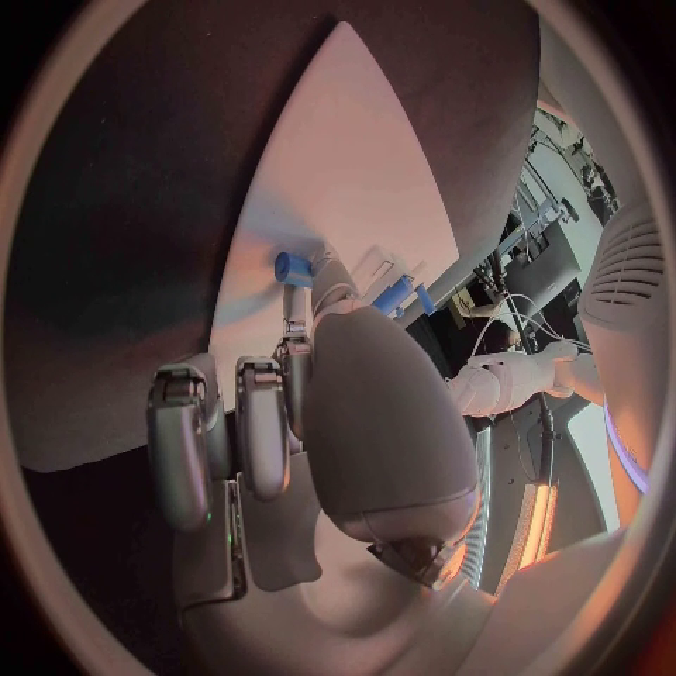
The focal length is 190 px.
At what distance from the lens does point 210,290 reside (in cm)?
10.0

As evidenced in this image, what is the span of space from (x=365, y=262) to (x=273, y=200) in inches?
3.93

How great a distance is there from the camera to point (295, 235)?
3.90 inches

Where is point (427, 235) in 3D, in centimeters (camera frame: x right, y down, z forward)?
(10.2, -8.8, 17.9)

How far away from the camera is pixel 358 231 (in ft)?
0.41

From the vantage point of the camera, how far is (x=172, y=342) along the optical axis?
0.11 meters

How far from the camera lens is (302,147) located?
0.204 ft

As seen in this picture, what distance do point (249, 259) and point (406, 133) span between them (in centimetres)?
10.2

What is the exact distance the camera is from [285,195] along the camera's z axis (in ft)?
0.25

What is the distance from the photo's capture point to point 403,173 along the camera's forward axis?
9.8 cm

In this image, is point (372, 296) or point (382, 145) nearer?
point (382, 145)

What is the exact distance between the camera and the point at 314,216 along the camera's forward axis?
9.5cm

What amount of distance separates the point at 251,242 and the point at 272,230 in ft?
0.04

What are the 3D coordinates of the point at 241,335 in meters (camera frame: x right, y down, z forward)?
(-0.075, -0.001, 0.146)

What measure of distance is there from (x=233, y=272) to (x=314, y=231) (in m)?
0.05

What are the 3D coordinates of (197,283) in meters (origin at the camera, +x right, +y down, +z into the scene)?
(-0.077, -0.024, 0.090)

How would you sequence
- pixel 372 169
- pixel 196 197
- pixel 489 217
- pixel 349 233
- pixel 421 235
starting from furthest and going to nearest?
pixel 489 217 → pixel 421 235 → pixel 349 233 → pixel 372 169 → pixel 196 197

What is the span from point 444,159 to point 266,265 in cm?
14.0

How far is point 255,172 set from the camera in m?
0.06

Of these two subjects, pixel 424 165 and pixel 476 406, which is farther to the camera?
pixel 476 406

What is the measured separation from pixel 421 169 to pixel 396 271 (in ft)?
0.26

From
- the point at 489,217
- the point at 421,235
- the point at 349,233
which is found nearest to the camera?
the point at 349,233
